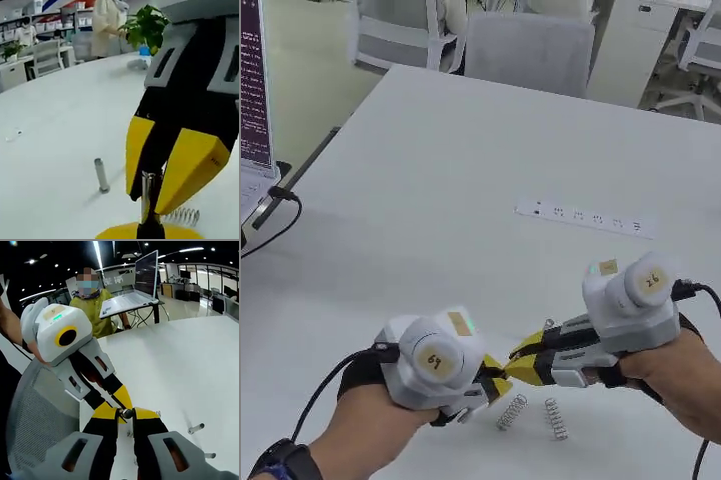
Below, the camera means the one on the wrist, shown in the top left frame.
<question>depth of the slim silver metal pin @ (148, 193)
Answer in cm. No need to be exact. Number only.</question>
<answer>9</answer>
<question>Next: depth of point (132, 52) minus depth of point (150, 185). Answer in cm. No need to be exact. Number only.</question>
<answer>148</answer>
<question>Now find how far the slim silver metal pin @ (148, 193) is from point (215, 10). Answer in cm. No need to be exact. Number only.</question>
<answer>12</answer>
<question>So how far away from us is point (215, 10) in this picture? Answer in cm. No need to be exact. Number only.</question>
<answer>9</answer>
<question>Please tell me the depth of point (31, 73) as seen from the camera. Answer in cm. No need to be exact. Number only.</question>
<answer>280</answer>
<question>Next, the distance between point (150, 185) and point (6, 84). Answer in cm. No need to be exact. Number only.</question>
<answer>298</answer>
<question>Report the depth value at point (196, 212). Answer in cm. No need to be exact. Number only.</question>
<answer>21</answer>
